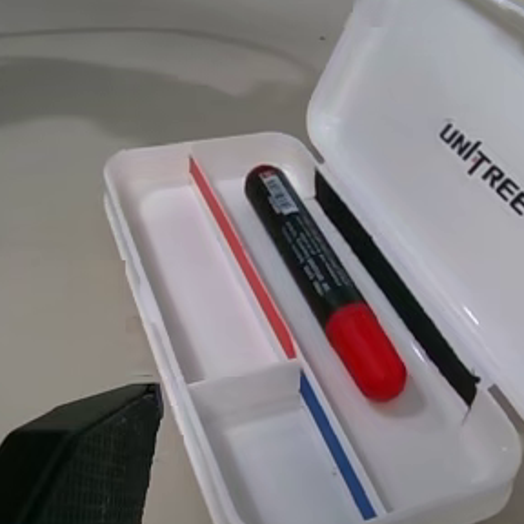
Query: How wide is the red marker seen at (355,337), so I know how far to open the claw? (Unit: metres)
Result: 0.017 metres
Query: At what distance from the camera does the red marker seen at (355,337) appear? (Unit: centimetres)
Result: 22.7 centimetres
